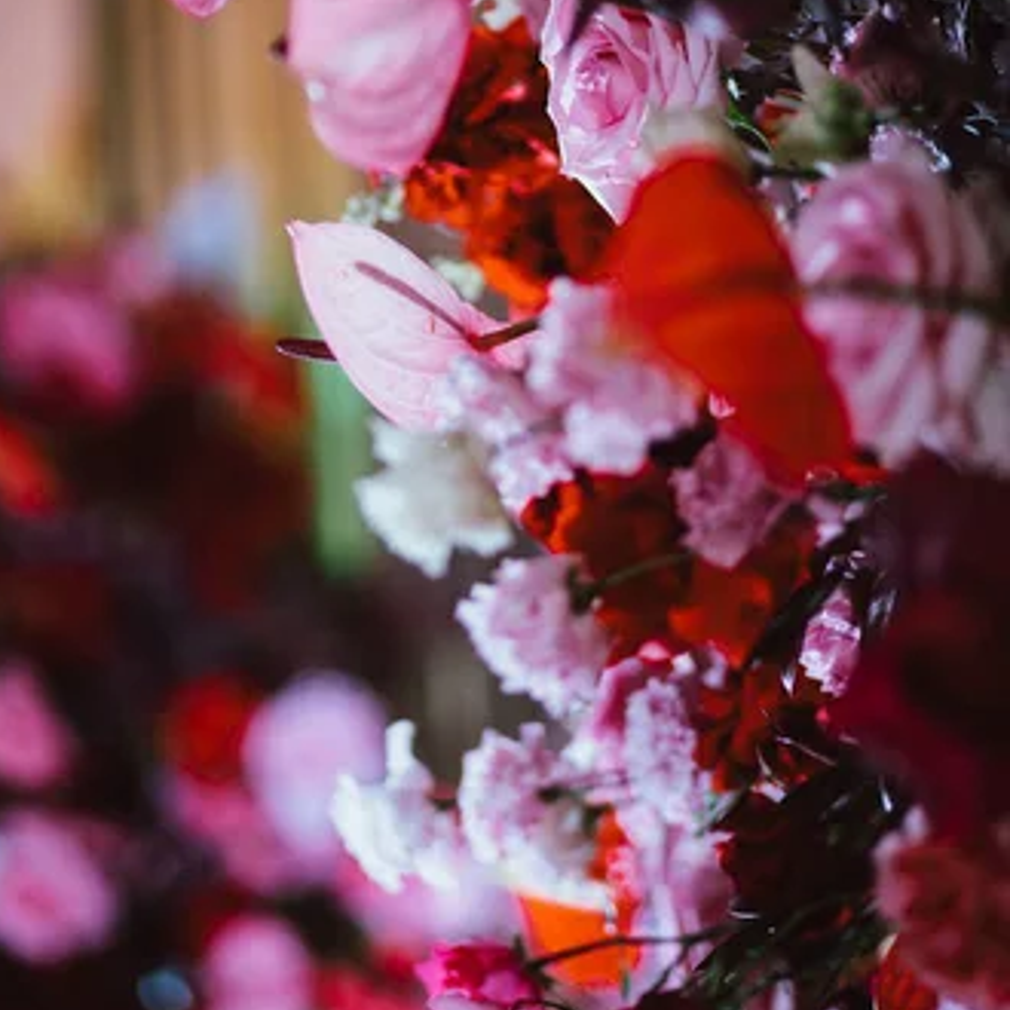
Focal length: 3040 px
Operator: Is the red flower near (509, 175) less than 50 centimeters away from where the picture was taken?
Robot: No.
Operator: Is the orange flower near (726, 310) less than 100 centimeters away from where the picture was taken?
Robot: Yes.
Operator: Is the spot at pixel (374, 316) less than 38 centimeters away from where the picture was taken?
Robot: No.
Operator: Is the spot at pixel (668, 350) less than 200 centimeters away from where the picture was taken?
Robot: Yes.
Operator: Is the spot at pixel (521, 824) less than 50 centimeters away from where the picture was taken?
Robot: No.
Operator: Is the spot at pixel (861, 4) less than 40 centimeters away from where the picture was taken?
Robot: No.
